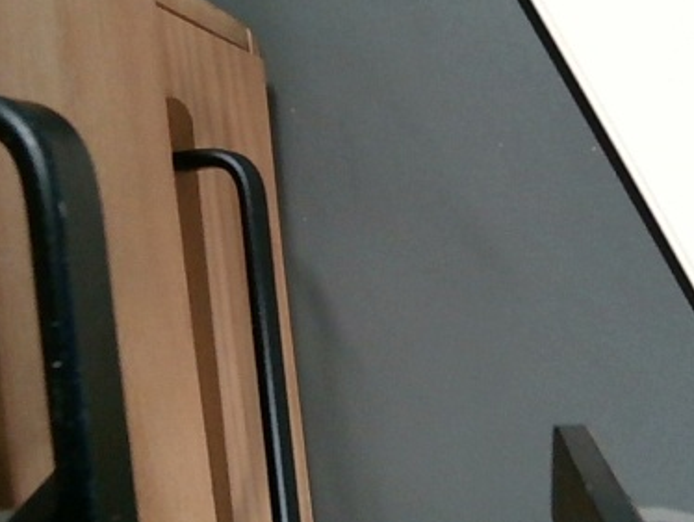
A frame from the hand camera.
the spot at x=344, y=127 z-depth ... 39 centimeters.
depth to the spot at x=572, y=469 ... 12 centimeters.
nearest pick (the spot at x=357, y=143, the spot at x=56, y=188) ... The spot at x=56, y=188.
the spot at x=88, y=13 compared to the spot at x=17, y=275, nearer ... The spot at x=17, y=275.
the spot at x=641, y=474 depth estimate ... 37 centimeters.
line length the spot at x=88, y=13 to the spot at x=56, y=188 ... 11 centimeters.
